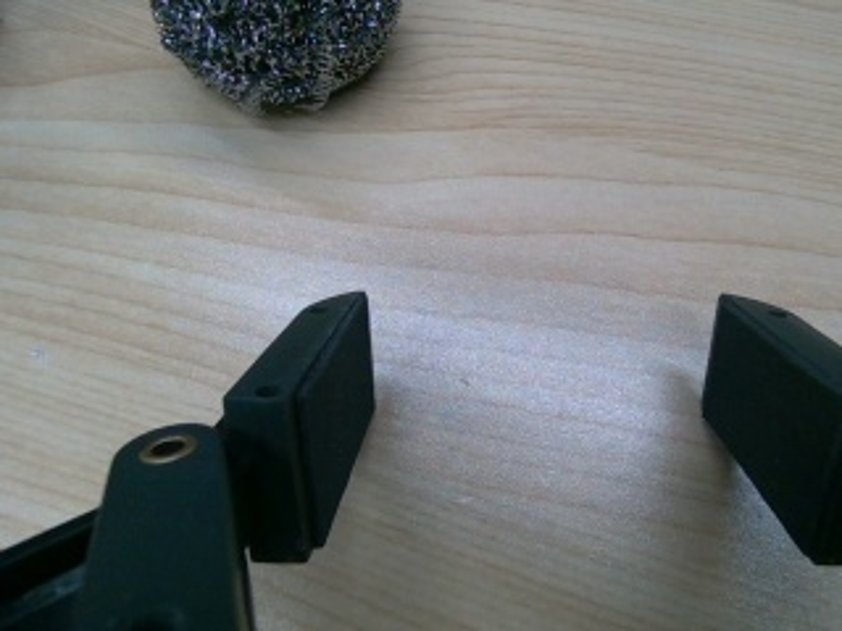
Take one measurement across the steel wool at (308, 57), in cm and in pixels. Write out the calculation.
Real size ≈ 4.4 cm
Edges: (180, 57), (380, 57)
Size in pixels = 380 - 180 = 200 px
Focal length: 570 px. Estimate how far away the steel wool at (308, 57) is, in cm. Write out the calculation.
Distance = focal length * real size / size in pixels = 570 * 4.4 / 200 = 12.5 cm
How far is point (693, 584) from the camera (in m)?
0.10
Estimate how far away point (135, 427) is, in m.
0.11
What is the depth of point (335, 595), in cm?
9.3
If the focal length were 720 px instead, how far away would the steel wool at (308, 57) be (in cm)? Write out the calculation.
Distance = focal length * real size / size in pixels = 720 * 4.4 / 200 = 15.8 cm
